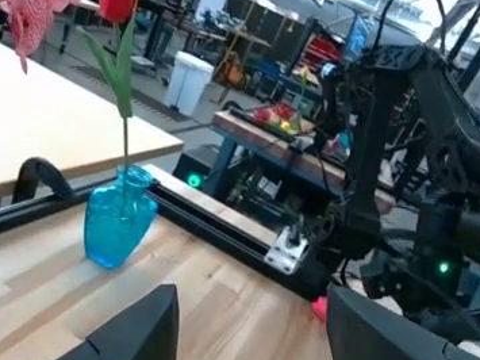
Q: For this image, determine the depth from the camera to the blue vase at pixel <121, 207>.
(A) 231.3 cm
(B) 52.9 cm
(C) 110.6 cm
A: (B) 52.9 cm
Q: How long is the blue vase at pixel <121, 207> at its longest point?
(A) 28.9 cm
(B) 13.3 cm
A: (B) 13.3 cm
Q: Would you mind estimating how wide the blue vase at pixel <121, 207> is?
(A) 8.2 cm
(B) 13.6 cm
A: (A) 8.2 cm
